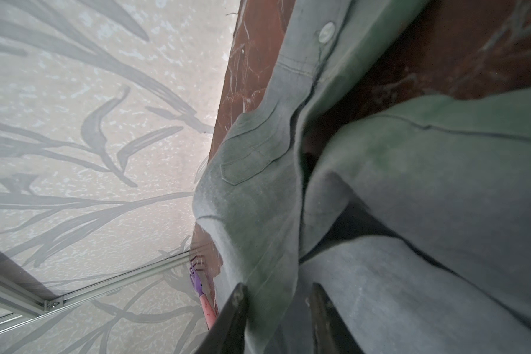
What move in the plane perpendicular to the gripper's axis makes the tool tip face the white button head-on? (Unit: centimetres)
3.4 centimeters right and 10.8 centimeters up.
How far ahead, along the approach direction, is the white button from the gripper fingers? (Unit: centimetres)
Looks like 8.5 centimeters.
